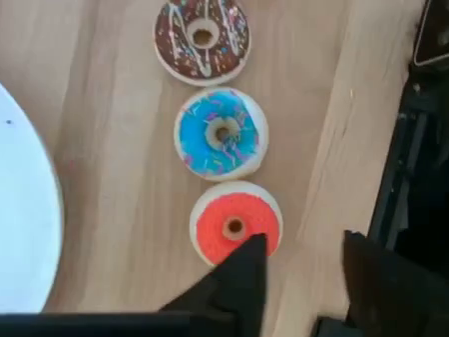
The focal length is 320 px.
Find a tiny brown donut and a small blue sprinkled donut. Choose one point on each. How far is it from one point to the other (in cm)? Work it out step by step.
Tiny brown donut: pixel (202, 30), depth ≈ 16.4 cm
Small blue sprinkled donut: pixel (222, 136), depth ≈ 16.9 cm
Difference across the image ≈ 5.4 cm
Depth difference = 16.9 − 16.4 = 0.5 cm
Straight-line distance = √(difference across the image² + depth difference²) = √(5.4² + 0.5²) = 5.4 cm
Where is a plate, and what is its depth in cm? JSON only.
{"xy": [6, 214], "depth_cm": 15.6}
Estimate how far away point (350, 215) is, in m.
0.21
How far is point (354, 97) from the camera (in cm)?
19.9
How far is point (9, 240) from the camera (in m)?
0.16
